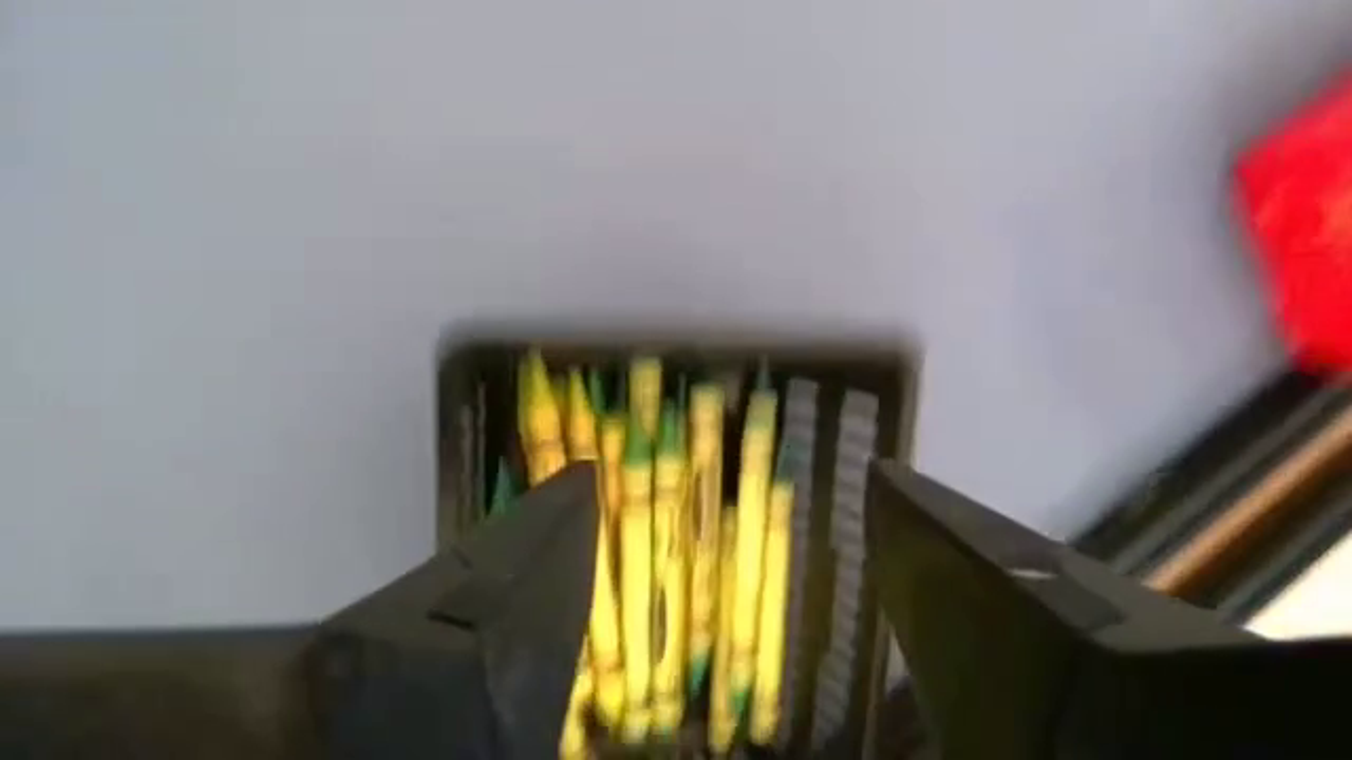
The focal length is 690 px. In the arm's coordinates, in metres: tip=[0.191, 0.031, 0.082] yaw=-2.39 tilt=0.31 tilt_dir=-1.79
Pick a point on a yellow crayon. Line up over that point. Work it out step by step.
Yellow crayon: at (772, 623)
Where the gripper would land: (653, 408)
Offset right in the image ≈ 0.038 m
Offset up in the image ≈ -0.069 m
Image right, in the arm's axes = (cos(yaw), sin(yaw)) = (cos(-2.39), sin(-2.39)) = (-0.731, -0.683)
Image up, in the arm's axes = (-sin(yaw), cos(yaw)) = (0.683, -0.731)
Move = offset right × image right + offset up × image up = 0.038 × (-0.731, -0.683) + (-0.069) × (0.683, -0.731) = (-0.075, 0.024) m
Goal = tip + move = (0.191, 0.031) + (-0.075, 0.024) = (0.116, 0.055) m
Length of the move = √((-0.075)² + 0.024²) = 0.079 m
Lined up before moving (within 0.02 m)? 0.079 ≥ 0.02, so no
